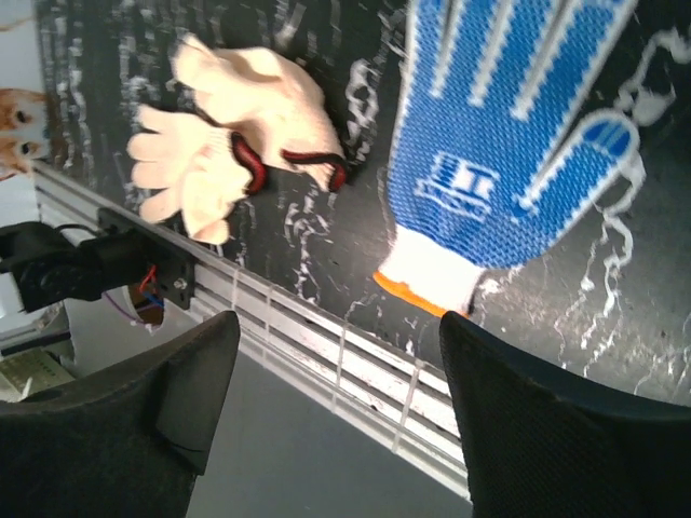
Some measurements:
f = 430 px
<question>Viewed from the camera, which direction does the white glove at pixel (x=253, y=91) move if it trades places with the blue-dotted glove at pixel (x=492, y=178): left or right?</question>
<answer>right</answer>
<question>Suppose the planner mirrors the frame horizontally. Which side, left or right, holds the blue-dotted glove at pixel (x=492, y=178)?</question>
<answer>left</answer>
